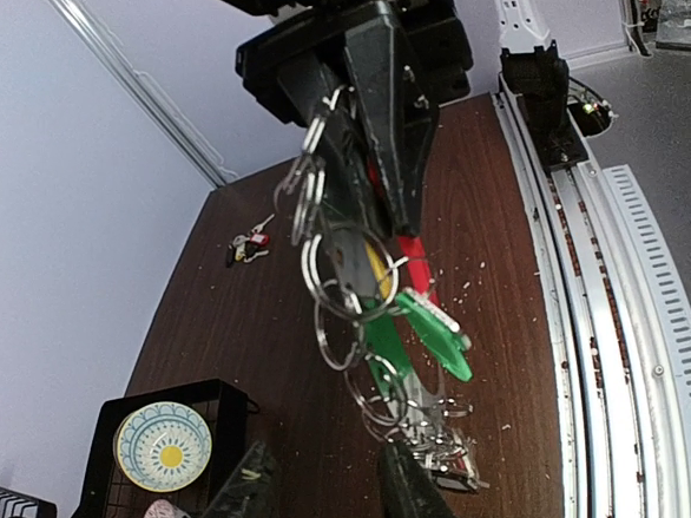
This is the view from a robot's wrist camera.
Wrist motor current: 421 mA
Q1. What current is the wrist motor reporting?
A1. The wrist motor is reporting a current of 421 mA.

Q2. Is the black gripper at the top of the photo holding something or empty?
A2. Holding something

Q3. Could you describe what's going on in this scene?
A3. A black robot gripper holds up a dangling chain of metal rings with colourful pieces in red, yellow and green, above a dark wood-look table. A small bunch of keys lies on the table, and a patterned bowl or plate sits in a black rack or basket near a pale wall. A metal rail runs along the other side of the table.

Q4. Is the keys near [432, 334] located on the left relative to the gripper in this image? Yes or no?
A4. no

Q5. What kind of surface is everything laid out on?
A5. The things are on a dark reddish-brown tabletop with a wood-grain look.

